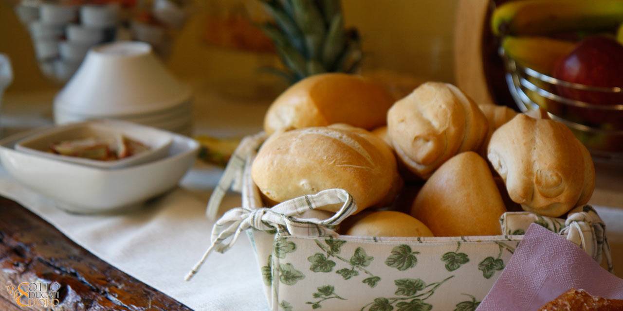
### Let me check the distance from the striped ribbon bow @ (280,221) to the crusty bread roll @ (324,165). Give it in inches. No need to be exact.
about 2 in

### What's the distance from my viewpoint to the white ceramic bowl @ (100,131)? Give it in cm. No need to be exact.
about 80 cm

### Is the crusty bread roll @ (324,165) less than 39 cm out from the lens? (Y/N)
N

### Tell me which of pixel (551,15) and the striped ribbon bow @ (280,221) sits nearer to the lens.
the striped ribbon bow @ (280,221)

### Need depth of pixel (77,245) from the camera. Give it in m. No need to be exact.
about 0.70 m

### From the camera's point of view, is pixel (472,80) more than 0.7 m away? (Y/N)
Y

